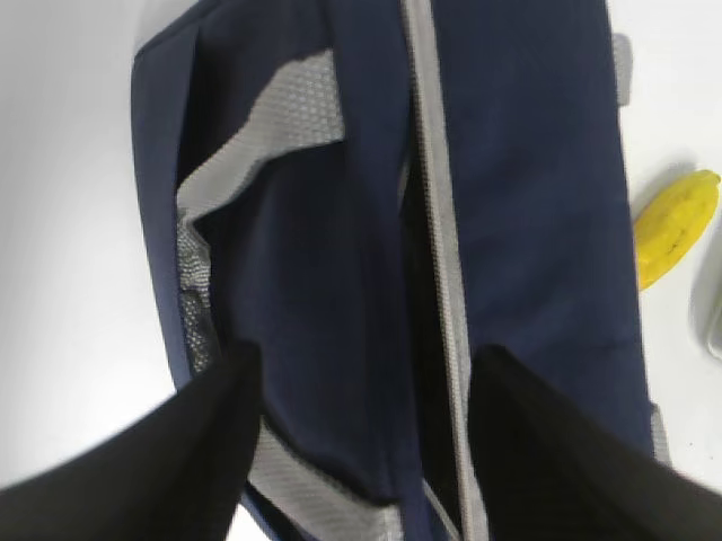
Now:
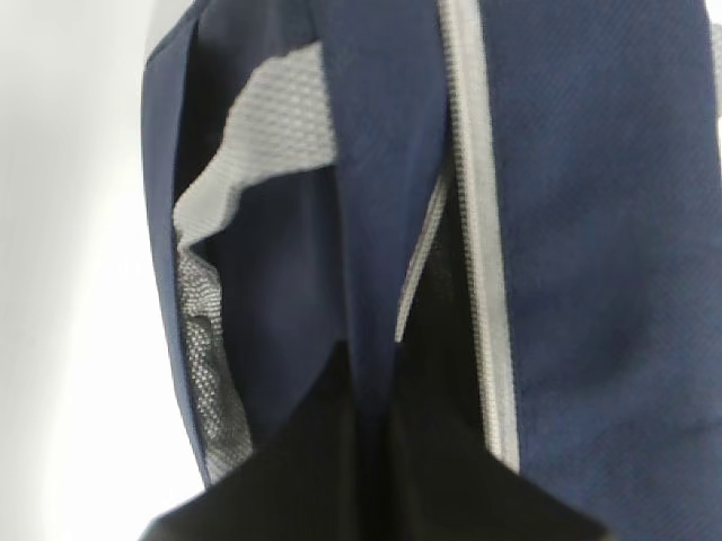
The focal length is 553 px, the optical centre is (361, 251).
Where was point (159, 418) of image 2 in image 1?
[149, 372]
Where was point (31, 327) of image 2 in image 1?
[31, 280]
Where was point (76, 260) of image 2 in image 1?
[78, 220]
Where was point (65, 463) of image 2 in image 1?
[57, 411]
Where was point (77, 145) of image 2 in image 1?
[85, 113]
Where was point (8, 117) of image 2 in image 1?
[21, 82]
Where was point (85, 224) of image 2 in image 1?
[88, 187]
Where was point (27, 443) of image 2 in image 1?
[21, 390]
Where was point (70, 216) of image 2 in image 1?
[75, 179]
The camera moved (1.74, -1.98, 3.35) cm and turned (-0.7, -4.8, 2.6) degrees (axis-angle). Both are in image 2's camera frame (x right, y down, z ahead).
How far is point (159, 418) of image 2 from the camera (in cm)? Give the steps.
Same point in image 1: (149, 372)
Lens distortion: small
With the camera's turn undone = (149, 372) rotated by (0.7, 4.8, -2.6) degrees = (206, 370)
Parallax in y = 370 − 418 = -48 px
Pixels from centre = 370 − 251 = 119 px
Depth = (focal length × move down − pixels from centre × move ahead) / parallax = (553 × (-1.98) − 119 × 3.35) / (-48) = (-1094.94 − 398.65) / (-48) = -1493.59 / (-48) = 31.1 cm
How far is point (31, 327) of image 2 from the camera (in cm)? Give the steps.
Same point in image 1: (31, 280)
Lens distortion: small
With the camera's turn undone = (31, 280) rotated by (0.7, 4.8, -2.6) degrees = (93, 285)
Parallax in x = 93 − 31 = 62 px
Pixels from centre = 93 − 361 = -268 px
Depth = (focal length × move right − pixels from centre × move ahead) / parallax = (553 × 1.74 − (-268) × 3.35) / 62 = (962.22 − (-897.8)) / 62 = 1860.02 / 62 = 30.0 cm
